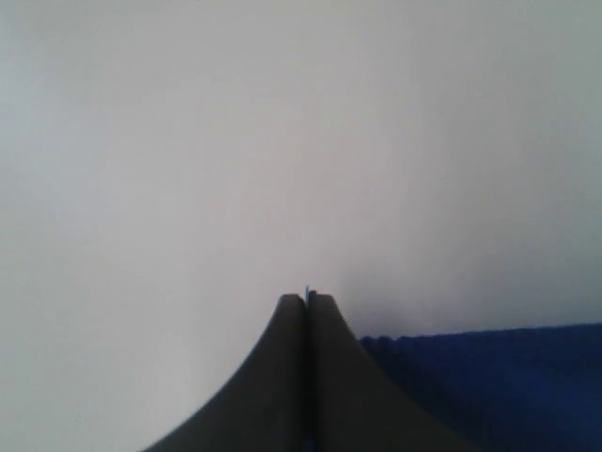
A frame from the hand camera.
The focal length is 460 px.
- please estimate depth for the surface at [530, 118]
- 186 mm
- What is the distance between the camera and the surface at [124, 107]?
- 218 mm
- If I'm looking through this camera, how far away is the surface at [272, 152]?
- 197 mm
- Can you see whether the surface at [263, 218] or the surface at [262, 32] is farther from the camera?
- The surface at [262, 32]
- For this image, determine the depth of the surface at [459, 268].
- 165 mm
